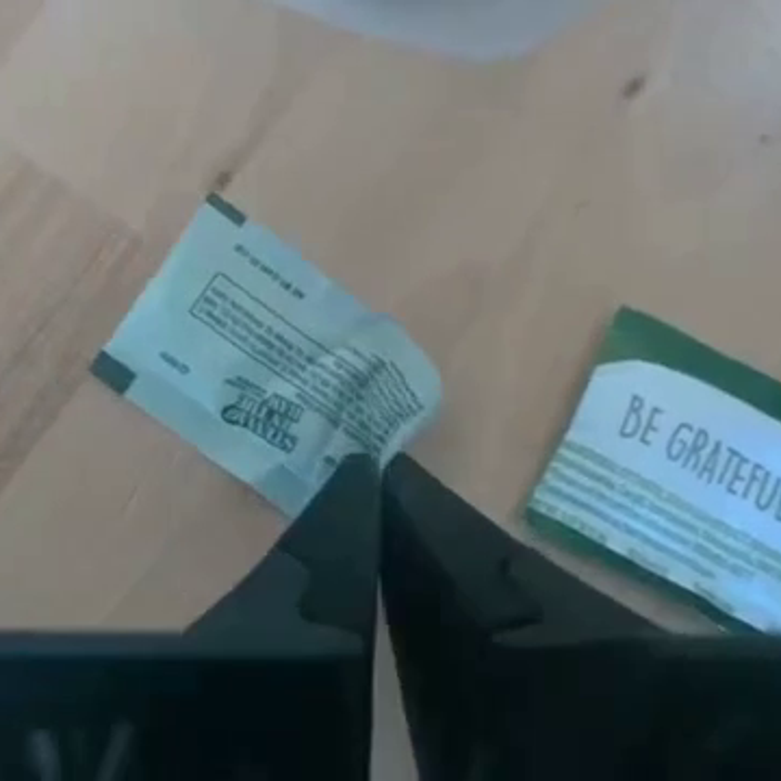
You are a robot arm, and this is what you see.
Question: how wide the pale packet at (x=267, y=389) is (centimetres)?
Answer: Approximately 4.6 centimetres.

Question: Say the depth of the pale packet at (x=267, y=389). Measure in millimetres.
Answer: Approximately 108 millimetres.

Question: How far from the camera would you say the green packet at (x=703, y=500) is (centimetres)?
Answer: Approximately 10.6 centimetres.

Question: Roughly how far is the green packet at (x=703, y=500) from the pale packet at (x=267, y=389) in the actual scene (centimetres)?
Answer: Approximately 6.8 centimetres.

